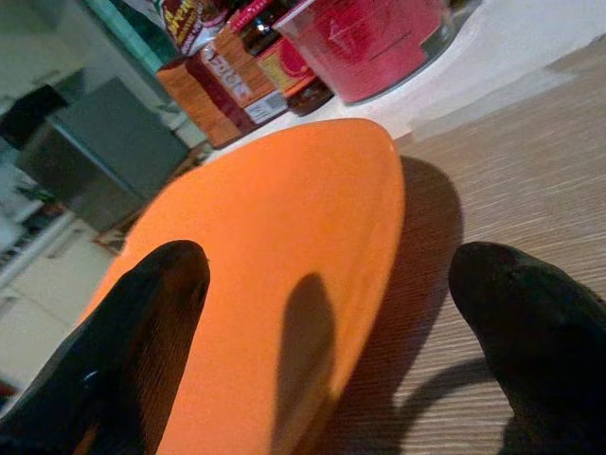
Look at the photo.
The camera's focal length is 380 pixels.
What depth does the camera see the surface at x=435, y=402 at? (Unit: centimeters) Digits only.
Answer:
9.4
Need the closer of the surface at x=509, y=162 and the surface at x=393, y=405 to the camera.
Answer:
surface at x=393, y=405
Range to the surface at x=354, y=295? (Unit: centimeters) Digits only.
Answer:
11.3
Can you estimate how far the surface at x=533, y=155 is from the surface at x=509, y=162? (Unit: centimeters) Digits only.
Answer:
0.8
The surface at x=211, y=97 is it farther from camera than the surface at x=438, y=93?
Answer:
yes
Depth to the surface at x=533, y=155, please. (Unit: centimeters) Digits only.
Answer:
13.4
